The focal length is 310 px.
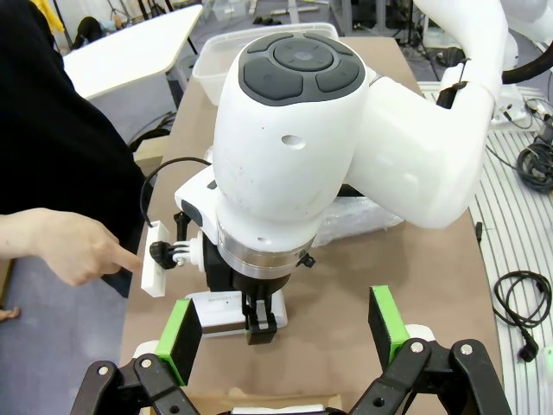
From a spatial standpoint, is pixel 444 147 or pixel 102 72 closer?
pixel 444 147

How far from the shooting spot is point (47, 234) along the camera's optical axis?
0.329m

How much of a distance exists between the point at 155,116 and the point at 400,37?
2089 mm

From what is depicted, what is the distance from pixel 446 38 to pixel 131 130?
9.104 feet

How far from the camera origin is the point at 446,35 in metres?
2.198

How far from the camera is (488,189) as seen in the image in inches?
25.21

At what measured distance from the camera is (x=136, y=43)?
1.081 m

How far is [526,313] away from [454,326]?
0.267m

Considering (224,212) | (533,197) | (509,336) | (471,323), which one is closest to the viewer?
(224,212)

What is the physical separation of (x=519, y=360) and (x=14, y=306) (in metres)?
2.611

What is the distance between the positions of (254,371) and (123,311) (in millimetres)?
1357

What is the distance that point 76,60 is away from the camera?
3.927 feet

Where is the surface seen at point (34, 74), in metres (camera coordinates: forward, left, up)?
(0.382, 0.421, 0.237)

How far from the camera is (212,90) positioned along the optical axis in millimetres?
657

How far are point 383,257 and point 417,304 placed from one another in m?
0.092

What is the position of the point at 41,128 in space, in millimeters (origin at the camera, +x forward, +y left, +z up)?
(424, 417, 148)

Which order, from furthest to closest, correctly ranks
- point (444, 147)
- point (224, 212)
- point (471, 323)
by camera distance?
point (471, 323) > point (224, 212) > point (444, 147)

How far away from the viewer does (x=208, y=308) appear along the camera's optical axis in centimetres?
39.1

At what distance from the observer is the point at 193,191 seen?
274 mm

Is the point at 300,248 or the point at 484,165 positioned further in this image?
the point at 484,165

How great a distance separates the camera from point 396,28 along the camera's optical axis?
2234mm

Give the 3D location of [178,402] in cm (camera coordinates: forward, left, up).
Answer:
(7.8, 3.0, -5.6)

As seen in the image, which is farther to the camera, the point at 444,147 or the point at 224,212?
the point at 224,212
